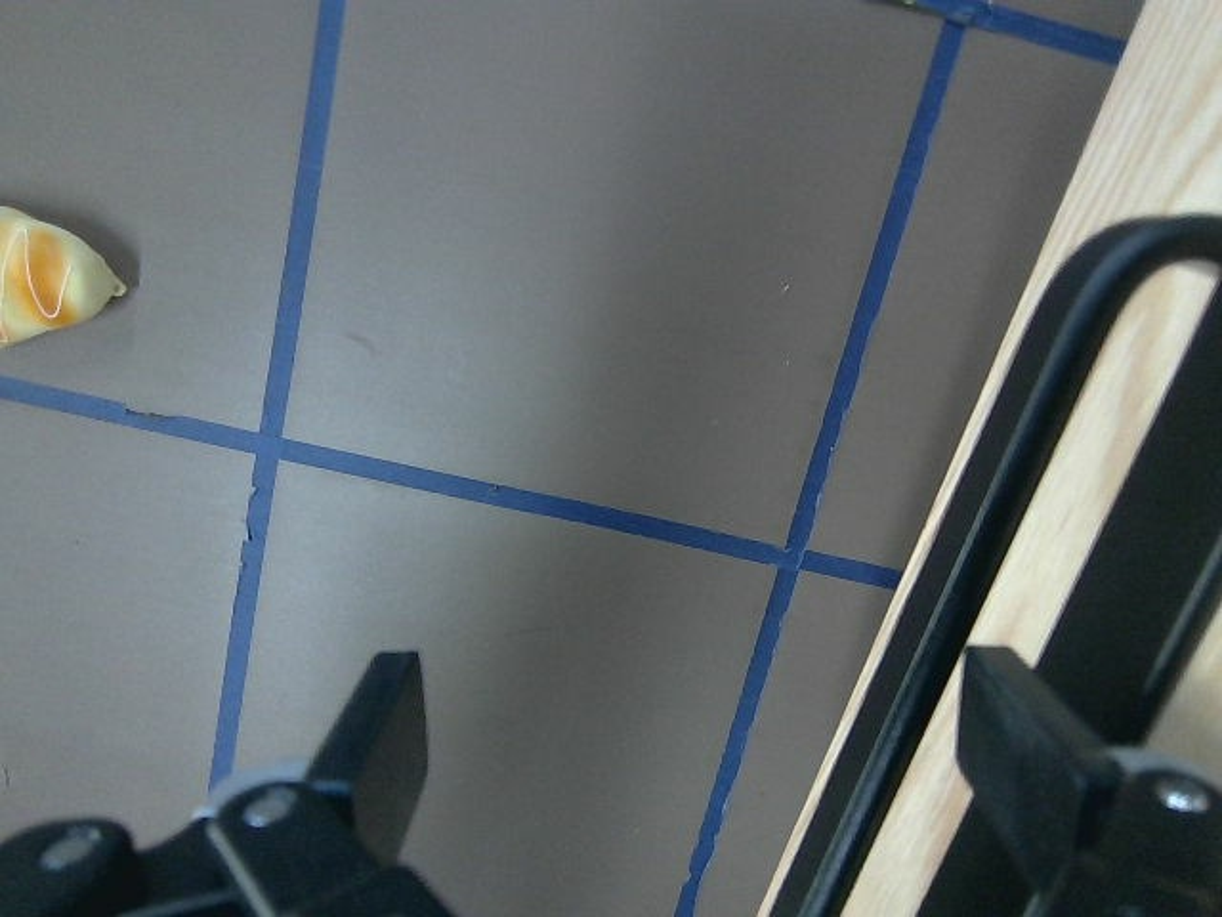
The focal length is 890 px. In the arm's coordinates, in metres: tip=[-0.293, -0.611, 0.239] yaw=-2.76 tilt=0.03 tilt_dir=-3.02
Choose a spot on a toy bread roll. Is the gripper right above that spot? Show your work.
Toy bread roll: pixel (58, 281)
Going straight down, the gripper lands at: (647, 427)
Offset right in the image ~ -0.229 m
Offset up in the image ~ 0.067 m
Image right, in the arm's axes = (cos(yaw), sin(yaw)) = (cos(-2.76), sin(-2.76)) = (-0.928, -0.372)
Image up, in the arm's axes = (-sin(yaw), cos(yaw)) = (0.372, -0.928)
Move = offset right * image right + offset up * image up = -0.229 * (-0.928, -0.372) + 0.067 * (0.372, -0.928) = (0.237, 0.023) m
New position = tip + move = (-0.293, -0.611) + (0.237, 0.023) = (-0.056, -0.588) m
Length of the move = sqrt(0.237**2 + 0.023**2) = 0.238 m
Lined up (within 0.02 m)? 0.238 >= 0.02, so no
